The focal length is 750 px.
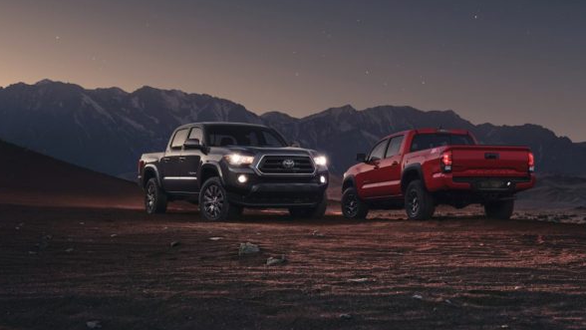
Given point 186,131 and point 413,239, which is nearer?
point 413,239

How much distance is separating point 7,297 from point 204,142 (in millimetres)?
10715

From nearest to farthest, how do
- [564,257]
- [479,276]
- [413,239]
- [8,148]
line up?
[479,276], [564,257], [413,239], [8,148]

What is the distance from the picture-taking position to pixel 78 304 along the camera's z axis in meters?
7.15

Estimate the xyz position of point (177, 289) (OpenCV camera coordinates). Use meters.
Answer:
(-1.17, 1.27, 7.77)

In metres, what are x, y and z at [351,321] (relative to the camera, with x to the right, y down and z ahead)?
(0.50, 1.32, 6.34)

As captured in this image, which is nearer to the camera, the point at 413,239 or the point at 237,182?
the point at 413,239

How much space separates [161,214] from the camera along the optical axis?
20.6 meters

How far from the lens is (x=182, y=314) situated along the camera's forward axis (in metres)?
6.67

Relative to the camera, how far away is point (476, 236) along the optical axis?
1342 cm

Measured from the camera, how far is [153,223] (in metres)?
16.9

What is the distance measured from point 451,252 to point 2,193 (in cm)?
2687

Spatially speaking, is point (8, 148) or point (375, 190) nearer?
point (375, 190)

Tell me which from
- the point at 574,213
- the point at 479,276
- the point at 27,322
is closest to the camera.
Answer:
the point at 27,322

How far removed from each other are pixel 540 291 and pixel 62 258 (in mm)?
6416

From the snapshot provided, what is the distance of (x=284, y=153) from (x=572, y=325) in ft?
38.5

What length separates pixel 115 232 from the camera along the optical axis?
14.4m

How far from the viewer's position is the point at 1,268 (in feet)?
31.4

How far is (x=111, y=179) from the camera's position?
42.5 m

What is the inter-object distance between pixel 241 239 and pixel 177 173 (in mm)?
6660

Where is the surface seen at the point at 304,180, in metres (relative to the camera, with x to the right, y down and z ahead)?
(0.28, 0.38, 17.83)

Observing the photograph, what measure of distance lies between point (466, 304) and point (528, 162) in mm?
9917

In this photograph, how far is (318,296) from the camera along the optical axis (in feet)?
24.1
